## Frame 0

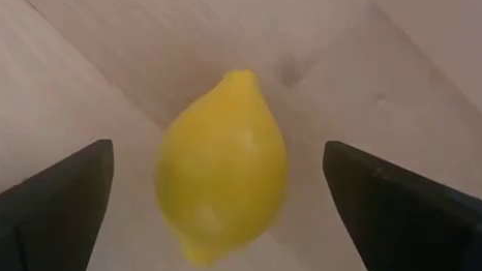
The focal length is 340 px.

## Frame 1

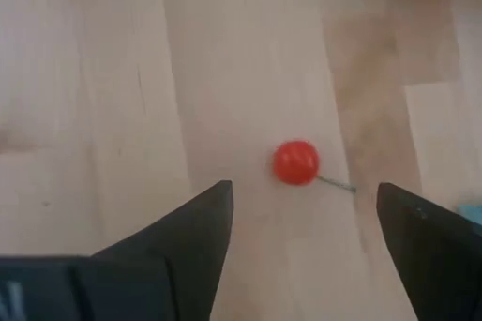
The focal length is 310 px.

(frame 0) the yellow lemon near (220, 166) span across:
4.5 cm
